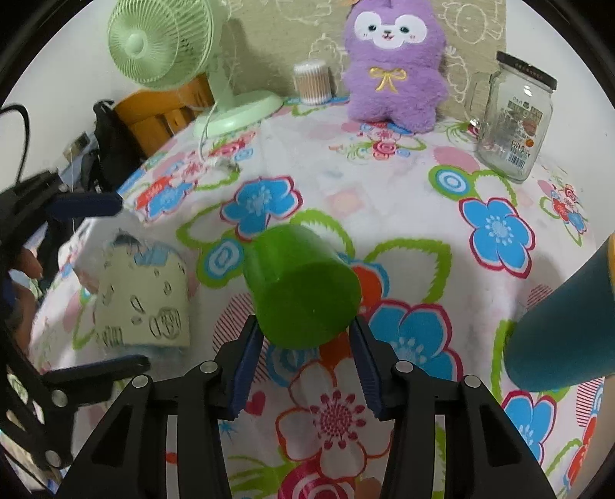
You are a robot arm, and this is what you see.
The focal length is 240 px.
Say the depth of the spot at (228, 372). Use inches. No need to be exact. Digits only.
3
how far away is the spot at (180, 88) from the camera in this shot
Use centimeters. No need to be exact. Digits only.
40
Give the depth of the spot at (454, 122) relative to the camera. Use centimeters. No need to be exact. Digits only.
26
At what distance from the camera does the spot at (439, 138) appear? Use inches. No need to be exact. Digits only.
9
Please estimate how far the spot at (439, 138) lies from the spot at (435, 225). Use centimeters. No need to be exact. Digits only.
16
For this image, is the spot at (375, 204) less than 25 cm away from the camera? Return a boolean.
True
